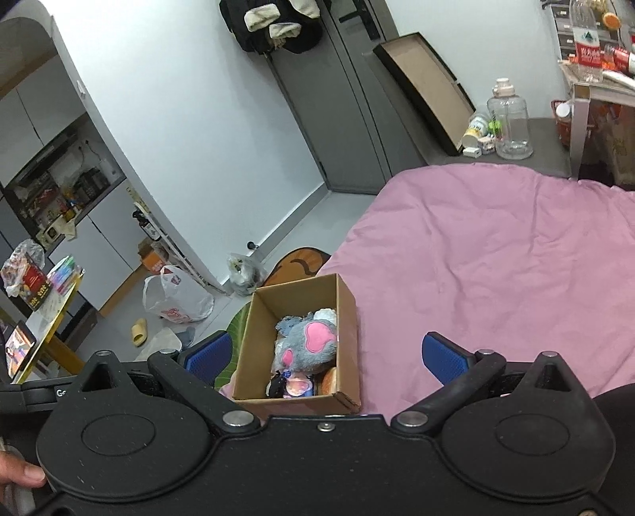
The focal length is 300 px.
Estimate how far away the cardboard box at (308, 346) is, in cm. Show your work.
True size ≈ 17.1 cm
Edge pixels: (240, 349), (357, 344)
Size in pixels = √((357 − 240)² + (349 − 344)²) = 117 px
Depth = focal length × true size / size in pixels = 300 × 17.1 / 117 = 43.8 cm
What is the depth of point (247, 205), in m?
1.458
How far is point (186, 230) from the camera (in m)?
1.241
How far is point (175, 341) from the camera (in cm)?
133.0
